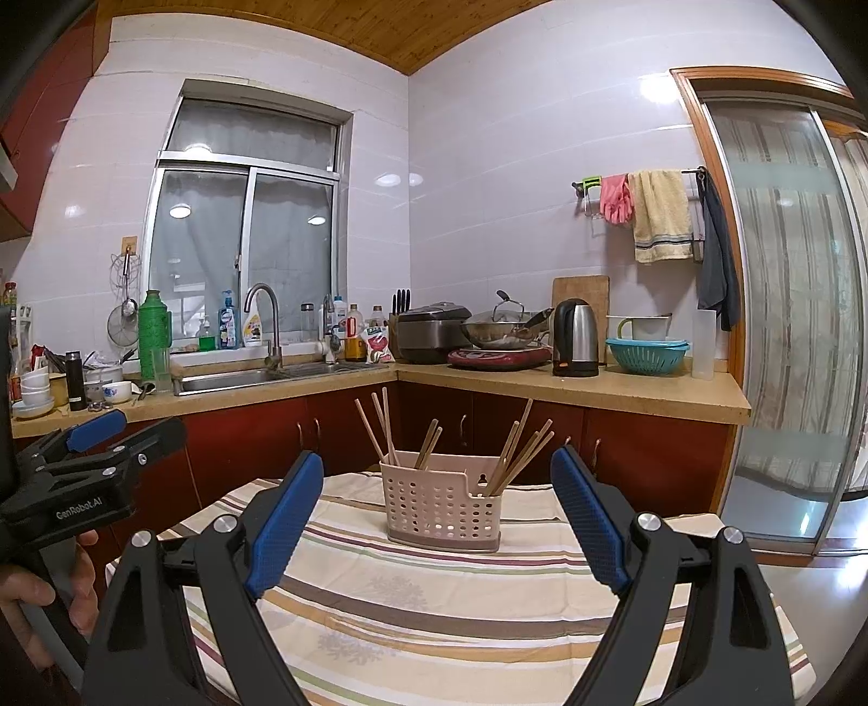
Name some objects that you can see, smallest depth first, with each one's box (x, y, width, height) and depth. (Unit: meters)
pink plastic basket: [380, 451, 121, 101]; 0.462 m
blue plastic basket: [607, 338, 83, 37]; 0.874 m
yellow towel: [628, 170, 64, 93]; 0.891 m
stainless steel kettle: [551, 298, 48, 79]; 0.909 m
pink rubber glove: [600, 174, 34, 51]; 0.991 m
wooden cutting board: [552, 275, 58, 87]; 1.199 m
metal faucet: [243, 282, 39, 88]; 1.305 m
metal faucet: [321, 294, 20, 70]; 1.522 m

